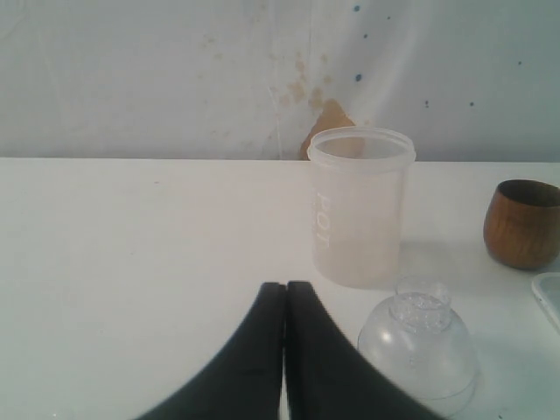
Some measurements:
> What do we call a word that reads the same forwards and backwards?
A word that reads the same in both directions is called a palindrome.
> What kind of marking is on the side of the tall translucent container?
It has raised lettering running vertically down its side.
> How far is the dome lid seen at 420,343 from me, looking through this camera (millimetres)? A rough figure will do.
301 mm
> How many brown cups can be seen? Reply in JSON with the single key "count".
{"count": 1}
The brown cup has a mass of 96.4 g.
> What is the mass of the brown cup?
The brown cup has a mass of 96.4 g.
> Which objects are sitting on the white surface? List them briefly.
Translucent tub, clear dome, brown cup, partial pale object
